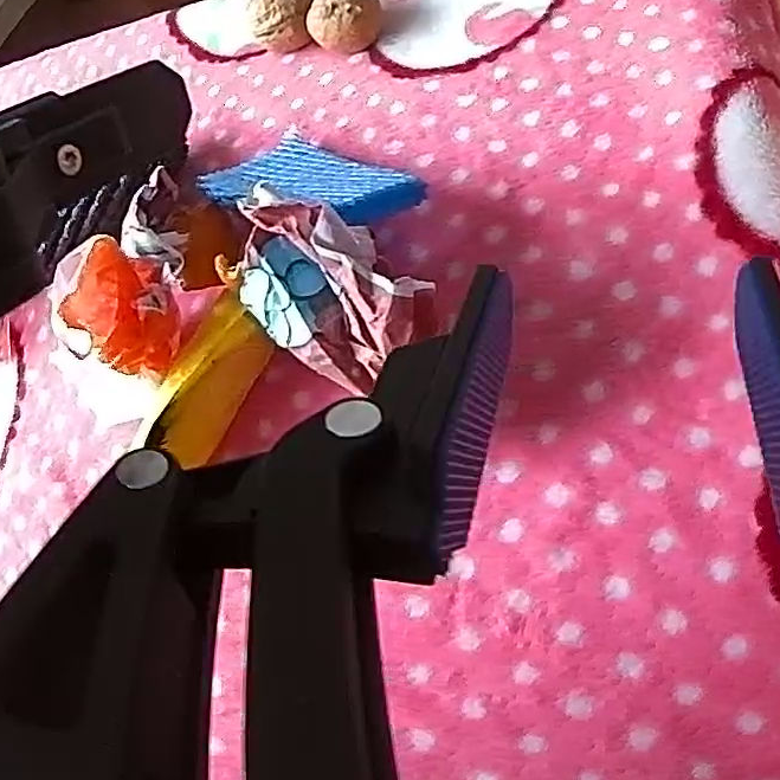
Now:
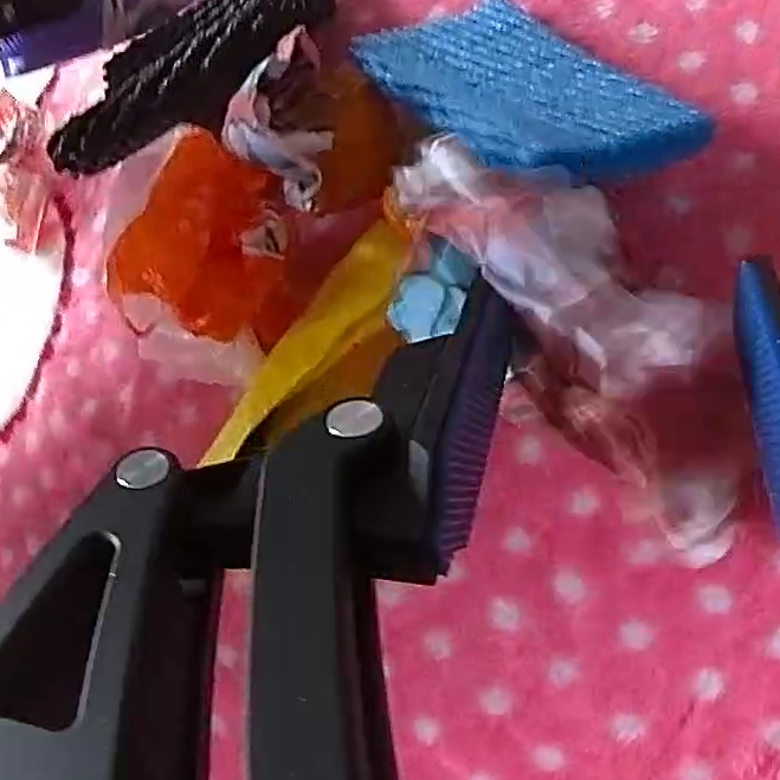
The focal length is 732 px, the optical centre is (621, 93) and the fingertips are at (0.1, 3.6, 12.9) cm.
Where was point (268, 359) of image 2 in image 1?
[163, 386]
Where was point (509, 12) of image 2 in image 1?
[304, 146]
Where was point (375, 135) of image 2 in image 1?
[218, 236]
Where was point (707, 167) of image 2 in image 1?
[434, 226]
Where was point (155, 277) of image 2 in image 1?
[86, 324]
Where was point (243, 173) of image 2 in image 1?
[136, 265]
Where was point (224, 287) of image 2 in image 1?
[130, 336]
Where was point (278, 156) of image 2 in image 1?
[156, 247]
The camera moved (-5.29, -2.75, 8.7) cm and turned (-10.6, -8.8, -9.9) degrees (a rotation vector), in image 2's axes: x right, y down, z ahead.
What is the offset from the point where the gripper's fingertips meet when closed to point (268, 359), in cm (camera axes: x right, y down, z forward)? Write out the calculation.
In image 1: (163, 386)
Lens distortion: too large to triangulate
Depth by eye ≈ 14.6 cm
Right of the camera ≈ -8.1 cm
Down from the camera ≈ 6.1 cm
From the fingertips = (right, down, depth) - fingertips = (-8.1, 6.1, 14.6) - (0.1, 3.6, 12.9) = (-8.2, 2.5, 1.7) cm
Would closing now pinch that exact spot? no
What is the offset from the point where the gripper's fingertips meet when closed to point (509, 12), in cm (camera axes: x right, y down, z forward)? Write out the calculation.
In image 1: (304, 146)
Lens distortion: too large to triangulate
Depth by eye ≈ 19.9 cm
Right of the camera = (x - centre x) * depth / focal length = (509 - 621) * 19.9 / 732 = -3.0 cm
Down from the camera = (y - centre y) * depth / focal length = (12 - 93) * 19.9 / 732 = -2.2 cm
From the fingertips = (right, down, depth) - fingertips = (-3.0, -2.2, 19.9) - (0.1, 3.6, 12.9) = (-3.1, -5.8, 7.0) cm
Would closing now pinch that exact spot? no
